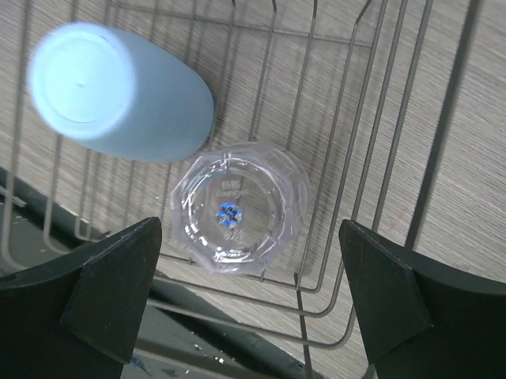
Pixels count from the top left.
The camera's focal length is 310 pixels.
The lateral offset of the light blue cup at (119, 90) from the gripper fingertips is 6 cm to the left.
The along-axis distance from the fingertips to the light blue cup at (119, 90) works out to 4 cm.
